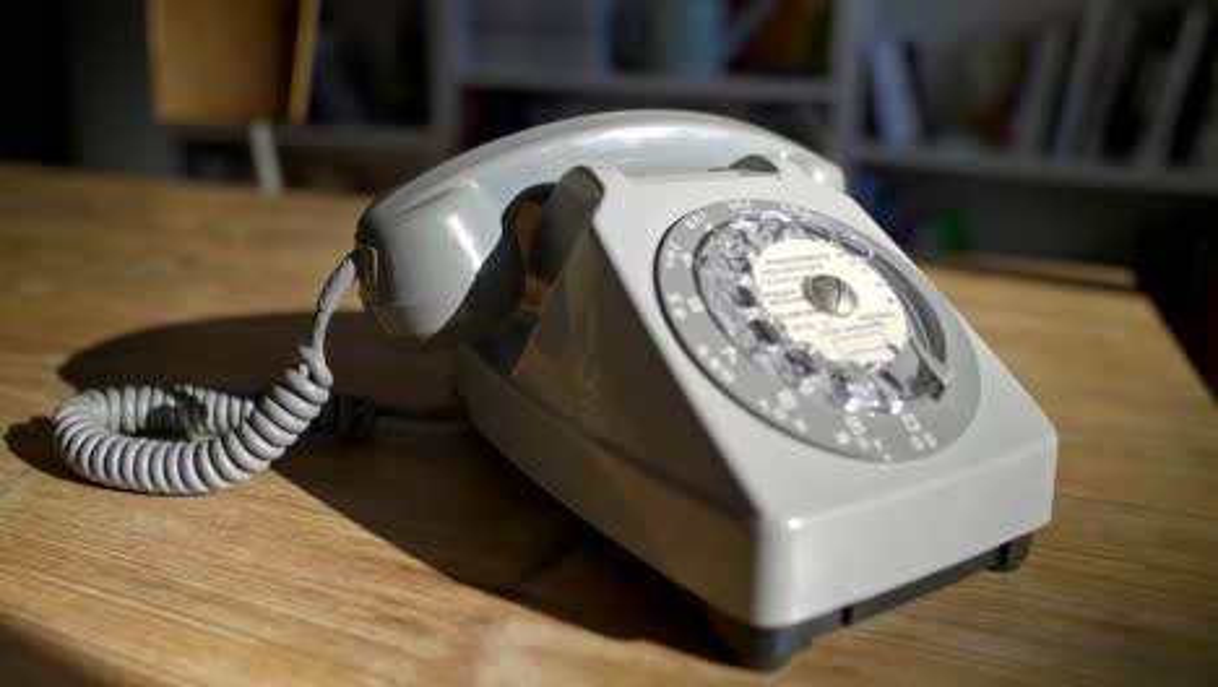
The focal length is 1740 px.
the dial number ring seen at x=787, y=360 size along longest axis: 11.3 centimetres.
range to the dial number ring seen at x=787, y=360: 53.9 centimetres.
